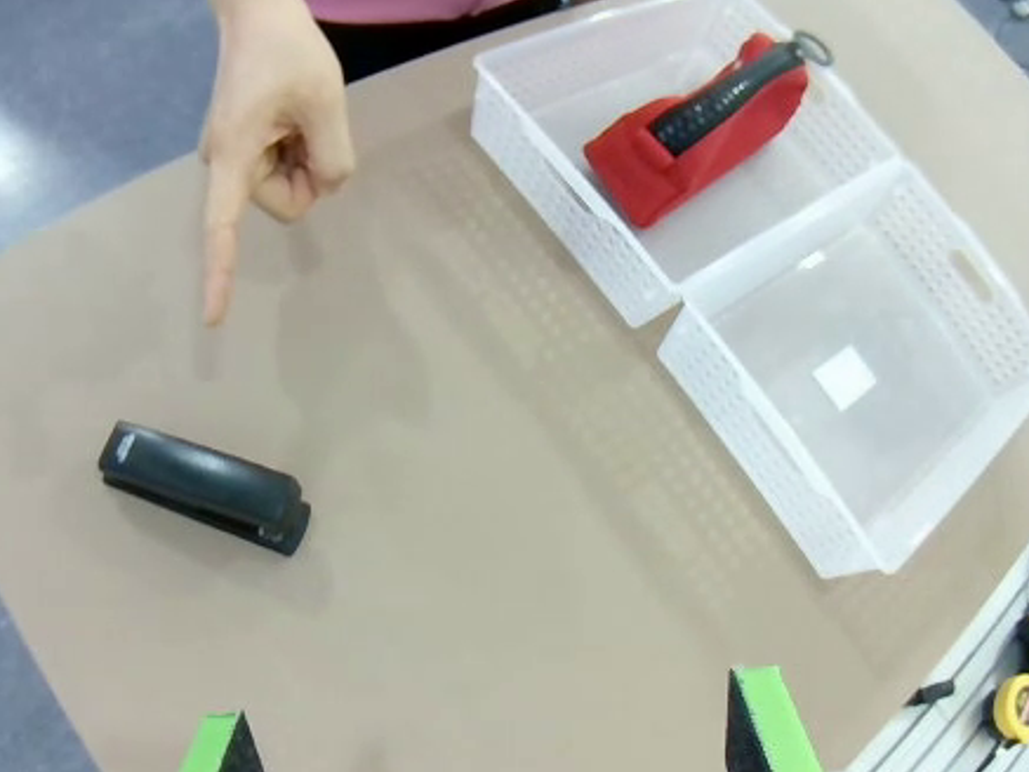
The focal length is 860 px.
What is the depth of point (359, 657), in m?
0.470
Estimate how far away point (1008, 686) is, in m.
0.641
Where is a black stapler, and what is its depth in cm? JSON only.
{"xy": [253, 502], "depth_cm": 43.2}
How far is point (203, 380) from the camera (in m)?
0.507
